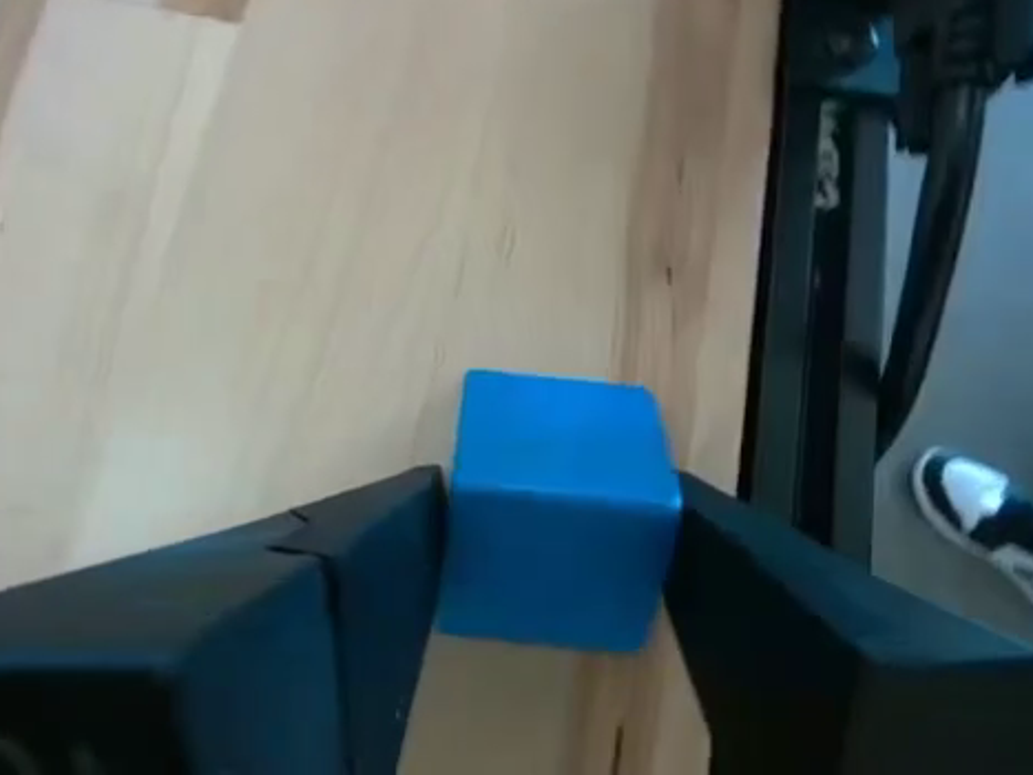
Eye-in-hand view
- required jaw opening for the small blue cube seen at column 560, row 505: 27 mm
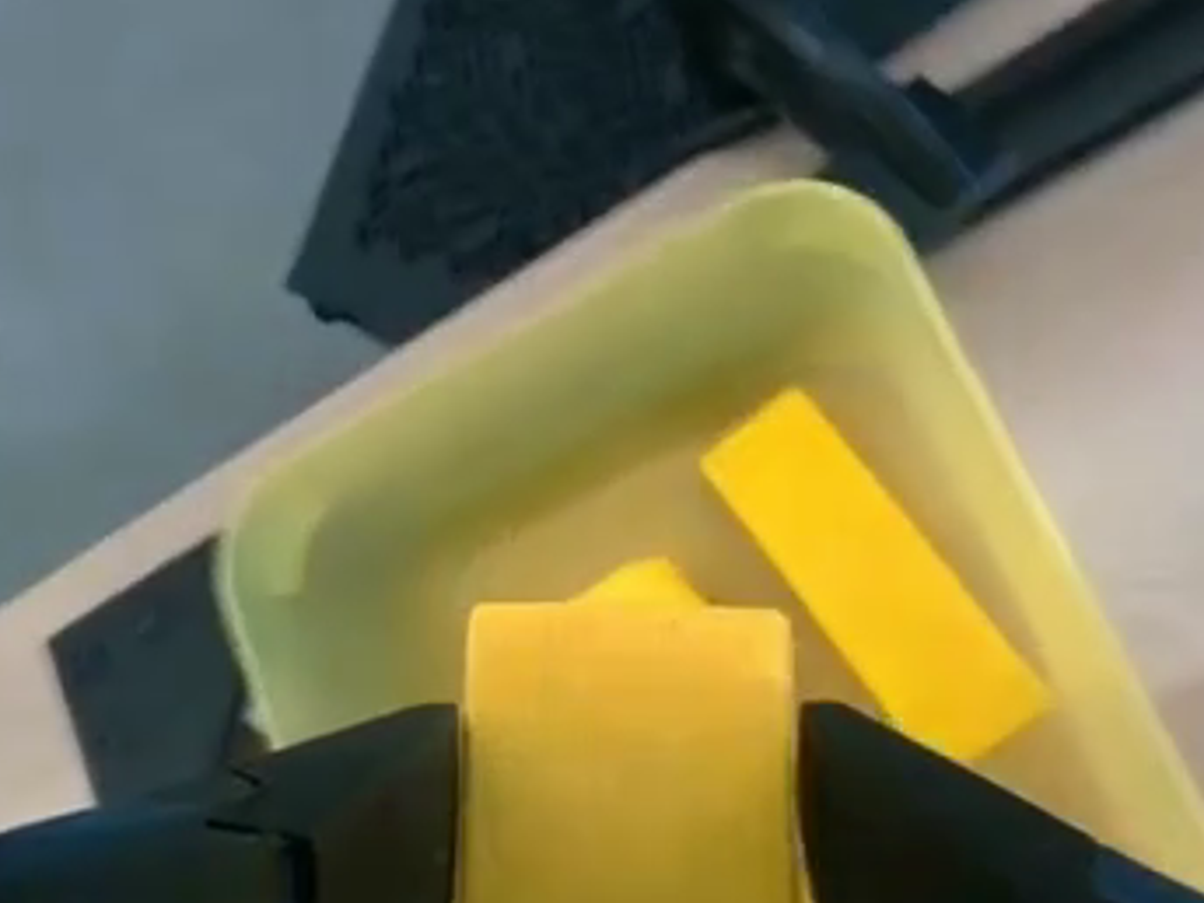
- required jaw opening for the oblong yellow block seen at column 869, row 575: 25 mm
